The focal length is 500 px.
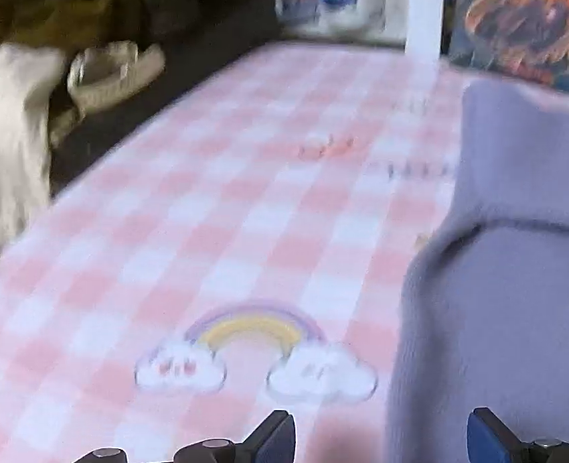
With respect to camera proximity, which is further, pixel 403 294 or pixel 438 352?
pixel 403 294

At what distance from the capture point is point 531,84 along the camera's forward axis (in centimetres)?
44.6

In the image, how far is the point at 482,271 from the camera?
227 mm

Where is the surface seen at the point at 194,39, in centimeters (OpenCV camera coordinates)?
(-9.5, -19.2, 47.2)

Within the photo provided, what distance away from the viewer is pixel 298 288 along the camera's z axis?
0.242 meters

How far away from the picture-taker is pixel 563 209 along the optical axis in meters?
0.253

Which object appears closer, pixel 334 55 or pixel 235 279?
pixel 235 279

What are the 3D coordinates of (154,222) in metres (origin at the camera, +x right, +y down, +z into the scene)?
(-0.080, -0.007, 0.300)

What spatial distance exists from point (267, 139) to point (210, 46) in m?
0.180

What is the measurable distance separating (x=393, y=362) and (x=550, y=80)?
1.238 ft

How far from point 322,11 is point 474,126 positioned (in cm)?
35.6

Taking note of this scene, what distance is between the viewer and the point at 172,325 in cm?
23.1

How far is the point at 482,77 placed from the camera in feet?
1.506

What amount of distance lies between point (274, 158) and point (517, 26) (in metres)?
0.290

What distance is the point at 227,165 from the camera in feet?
1.132

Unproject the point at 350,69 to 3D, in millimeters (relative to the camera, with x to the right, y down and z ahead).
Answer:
(61, -165, 487)

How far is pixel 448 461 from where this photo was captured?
0.502ft

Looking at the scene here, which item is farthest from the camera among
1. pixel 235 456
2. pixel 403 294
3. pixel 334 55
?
pixel 334 55

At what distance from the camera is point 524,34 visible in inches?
16.93

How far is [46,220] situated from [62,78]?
19.0 centimetres

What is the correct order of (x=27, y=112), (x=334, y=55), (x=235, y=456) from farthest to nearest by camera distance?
1. (x=334, y=55)
2. (x=27, y=112)
3. (x=235, y=456)

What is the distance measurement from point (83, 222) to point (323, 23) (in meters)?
0.440

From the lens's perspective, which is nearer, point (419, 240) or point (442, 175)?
point (419, 240)
